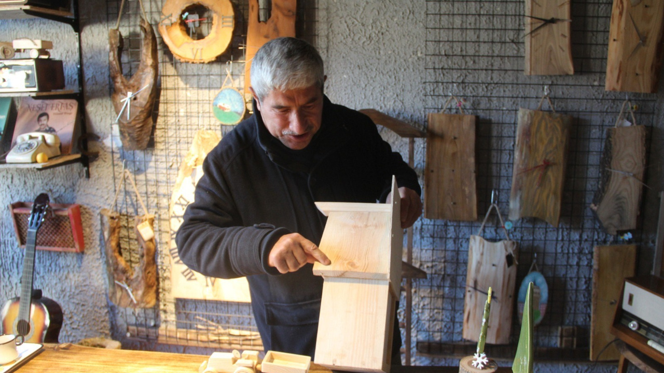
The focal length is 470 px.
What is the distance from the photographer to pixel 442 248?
8.27 ft

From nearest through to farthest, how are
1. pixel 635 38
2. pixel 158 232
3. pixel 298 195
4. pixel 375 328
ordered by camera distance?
1. pixel 375 328
2. pixel 298 195
3. pixel 635 38
4. pixel 158 232

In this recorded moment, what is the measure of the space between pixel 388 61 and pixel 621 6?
43.7 inches

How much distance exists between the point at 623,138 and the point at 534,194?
1.65 feet

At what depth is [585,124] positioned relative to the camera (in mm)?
2391

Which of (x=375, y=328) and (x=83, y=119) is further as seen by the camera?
(x=83, y=119)

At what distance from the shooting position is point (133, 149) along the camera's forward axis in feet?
8.48

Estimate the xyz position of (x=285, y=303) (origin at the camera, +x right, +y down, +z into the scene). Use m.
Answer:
(-0.15, 0.37, 1.51)

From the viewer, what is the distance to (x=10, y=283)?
9.26 feet

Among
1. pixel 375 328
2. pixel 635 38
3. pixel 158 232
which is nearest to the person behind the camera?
pixel 375 328

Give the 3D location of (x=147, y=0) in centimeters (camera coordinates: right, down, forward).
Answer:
(-95, -96, 244)

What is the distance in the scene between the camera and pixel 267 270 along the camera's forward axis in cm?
112

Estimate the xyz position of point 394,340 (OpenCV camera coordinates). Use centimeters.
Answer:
(21, 53, 162)

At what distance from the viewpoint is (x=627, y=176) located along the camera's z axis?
2340 mm

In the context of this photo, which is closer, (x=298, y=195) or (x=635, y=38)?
(x=298, y=195)

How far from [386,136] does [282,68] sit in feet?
4.19

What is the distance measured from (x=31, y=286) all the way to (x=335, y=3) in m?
2.09

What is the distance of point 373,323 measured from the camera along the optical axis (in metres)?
1.02

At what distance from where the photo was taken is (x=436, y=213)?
95.3 inches

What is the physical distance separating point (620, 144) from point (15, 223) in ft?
10.5

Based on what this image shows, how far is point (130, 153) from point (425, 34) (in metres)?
1.70

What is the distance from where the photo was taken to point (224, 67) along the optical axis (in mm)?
2457
